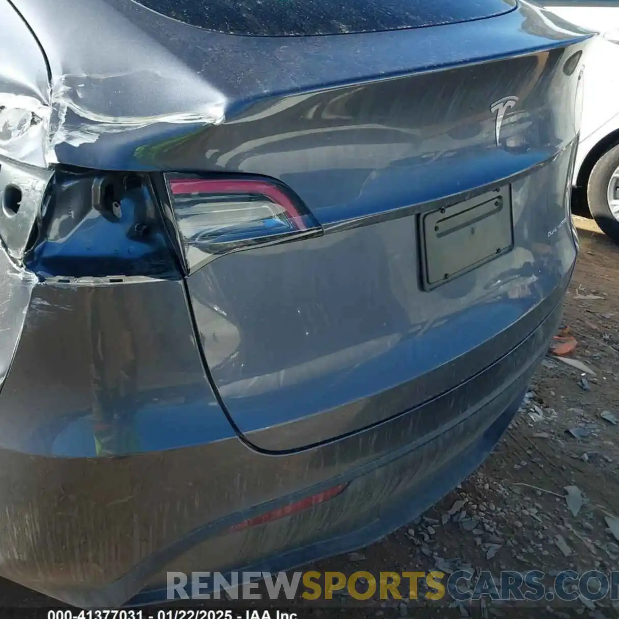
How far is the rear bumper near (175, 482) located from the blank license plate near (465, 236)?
It's about 96 centimetres.

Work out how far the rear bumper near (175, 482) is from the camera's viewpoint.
Its depth is about 235 centimetres.

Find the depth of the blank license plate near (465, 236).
Depth: 270 centimetres.

